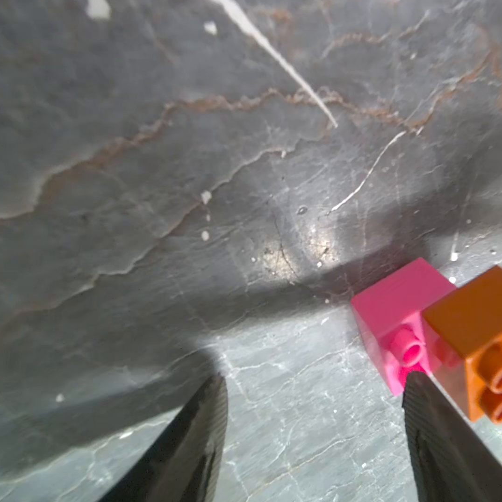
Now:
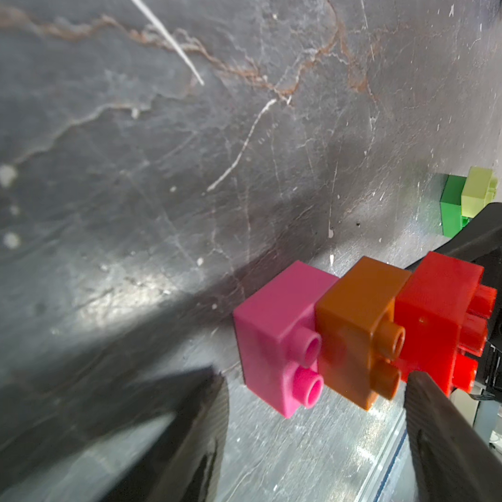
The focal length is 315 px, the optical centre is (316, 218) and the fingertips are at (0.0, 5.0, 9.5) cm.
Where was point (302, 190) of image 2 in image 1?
[424, 213]
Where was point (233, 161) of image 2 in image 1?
[357, 186]
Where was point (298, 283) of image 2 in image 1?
[402, 294]
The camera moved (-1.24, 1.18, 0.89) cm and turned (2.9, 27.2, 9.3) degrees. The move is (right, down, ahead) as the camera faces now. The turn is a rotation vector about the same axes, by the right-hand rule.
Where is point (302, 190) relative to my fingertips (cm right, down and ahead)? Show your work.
In image 1: (424, 213)
Lens distortion: small
Corrected for the turn = (424, 213) rotated by (-2.9, -27.2, -9.3) degrees = (270, 224)
Parallax in y = 224 - 190 = 34 px
Pixels from centre = 224 - 218 = 6 px
Depth = (focal length * move down - pixels from centre * move ahead) / parallax = (315 * 1.18 - 6 * 0.89) / 34 = (371.7 - 5.34) / 34 = 366.36 / 34 = 10.8 cm
Right of the camera = (x - centre x) * depth / focal length = (302 - 316) * 10.8 / 315 = -0.5 cm
Down from the camera = (y - centre y) * depth / focal length = (190 - 218) * 10.8 / 315 = -1.0 cm
Offset = (right, down, depth) - fingertips = (-0.5, -1.0, 10.8) - (0.0, 5.0, 9.5) = (-0.5, -6.0, 1.3) cm
If I closed now, would that point be between the fingertips? no
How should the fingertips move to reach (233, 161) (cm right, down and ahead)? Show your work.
In image 1: (357, 186)
Lens distortion: small
Corrected for the turn = (357, 186) rotated by (-2.9, -27.2, -9.3) degrees = (199, 207)
Parallax in y = 207 - 161 = 46 px
Pixels from centre = 207 - 218 = -11 px
Depth = (focal length * move down - pixels from centre * move ahead) / parallax = (315 * 1.18 - (-11) * 0.89) / 46 = (371.7 - (-9.79)) / 46 = 381.49 / 46 = 8.3 cm
Right of the camera = (x - centre x) * depth / focal length = (233 - 316) * 8.3 / 315 = -2.2 cm
Down from the camera = (y - centre y) * depth / focal length = (161 - 218) * 8.3 / 315 = -1.5 cm
Offset = (right, down, depth) - fingertips = (-2.2, -1.5, 8.3) - (0.0, 5.0, 9.5) = (-2.2, -6.5, -1.2) cm
If I closed now, would that point be between the fingertips? no
